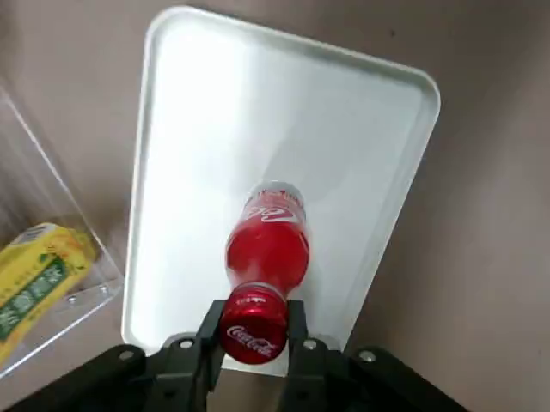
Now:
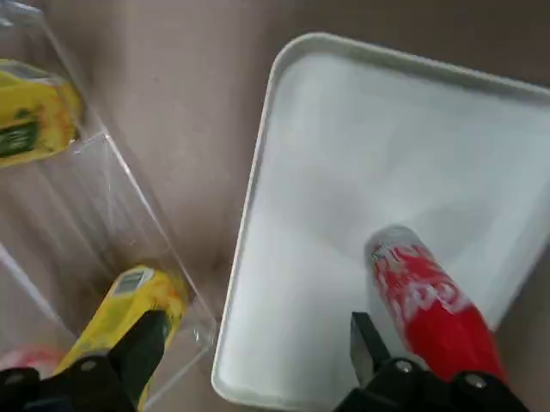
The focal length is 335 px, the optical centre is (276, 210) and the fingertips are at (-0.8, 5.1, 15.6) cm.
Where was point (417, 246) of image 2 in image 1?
[285, 191]
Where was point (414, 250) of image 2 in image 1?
[280, 193]
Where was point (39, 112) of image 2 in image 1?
out of view
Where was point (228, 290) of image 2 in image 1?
[129, 234]
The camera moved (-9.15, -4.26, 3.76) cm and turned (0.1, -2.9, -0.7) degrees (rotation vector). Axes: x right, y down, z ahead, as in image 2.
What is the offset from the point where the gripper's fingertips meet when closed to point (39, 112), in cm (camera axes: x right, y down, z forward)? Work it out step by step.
Same point in image 1: out of view, so can't triangulate
Depth ≈ 21.7 cm
Right of the camera ≈ -15.6 cm
Down from the camera ≈ -6.4 cm
Offset = (right, down, depth) − fingertips = (-15.6, -6.4, 21.7) − (-0.8, 5.1, 15.6) = (-14.8, -11.5, 6.1) cm
Between the fingers? no
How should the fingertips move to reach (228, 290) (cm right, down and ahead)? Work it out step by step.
Same point in image 1: (129, 234)
Lens distortion: small
Without the rotation = (129, 234) rotated by (-0.1, 2.9, 0.7) degrees = (149, 232)
Shift in x = 149 − 228 = -79 px
Pixels from centre = 149 − 276 = -127 px
Depth = (focal length × move right − pixels from centre × move ahead) ÷ shift = (335 × (-9.15) − (-127) × 3.76) ÷ (-79) = (-3065.25 − (-477.52)) ÷ (-79) = -2587.73 ÷ (-79) = 32.8 cm
Right of the camera = (x − centre x) × depth ÷ focal length = (228 − 276) × 32.8 ÷ 335 = -4.7 cm
Down from the camera = (y − centre y) × depth ÷ focal length = (290 − 210) × 32.8 ÷ 335 = 7.8 cm
Offset = (right, down, depth) − fingertips = (-4.7, 7.8, 32.8) − (-0.8, 5.1, 15.6) = (-3.9, 2.7, 17.2) cm
Between the fingers? no
